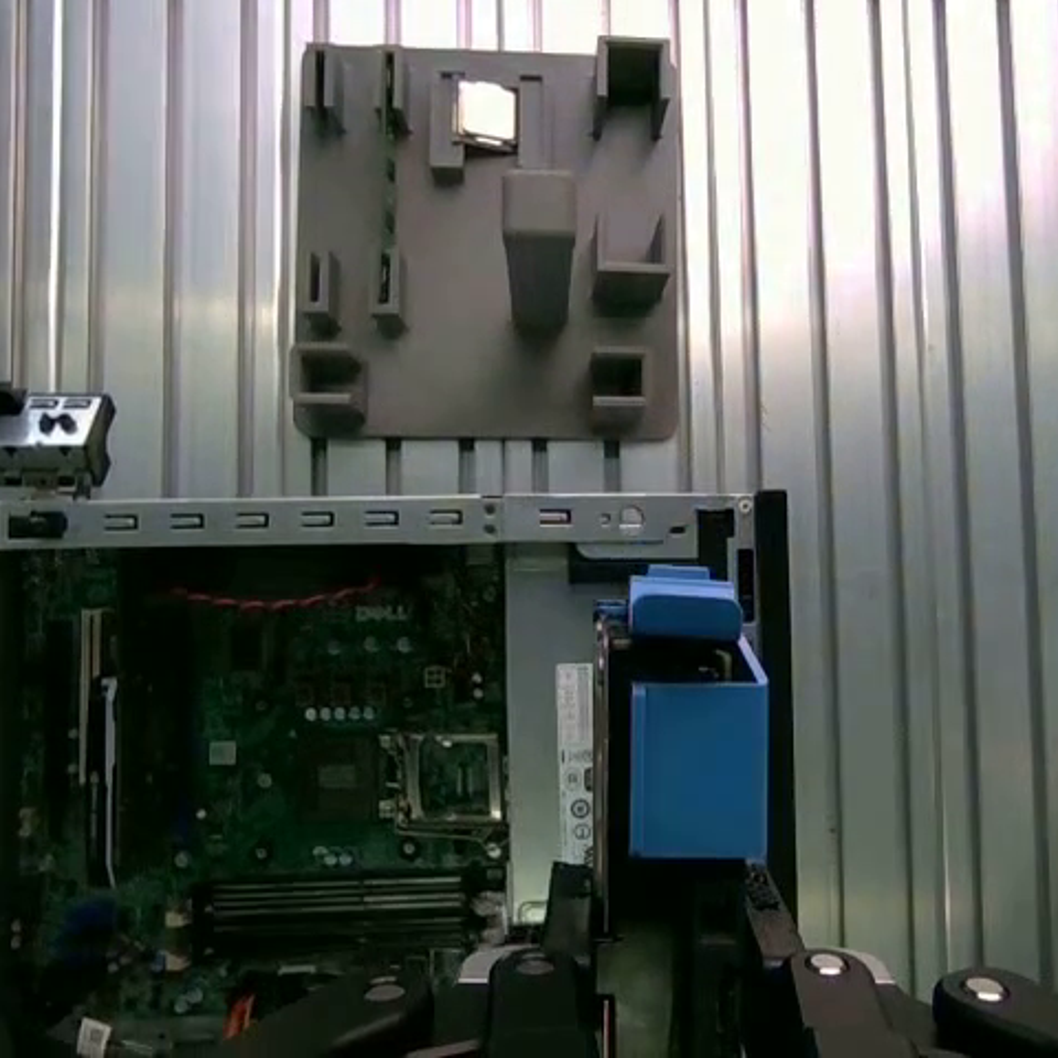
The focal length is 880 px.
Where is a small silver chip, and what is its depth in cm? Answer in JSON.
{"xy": [486, 109], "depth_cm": 46.9}
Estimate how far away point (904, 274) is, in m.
0.50
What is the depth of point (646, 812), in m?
0.12
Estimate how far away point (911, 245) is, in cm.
50.1
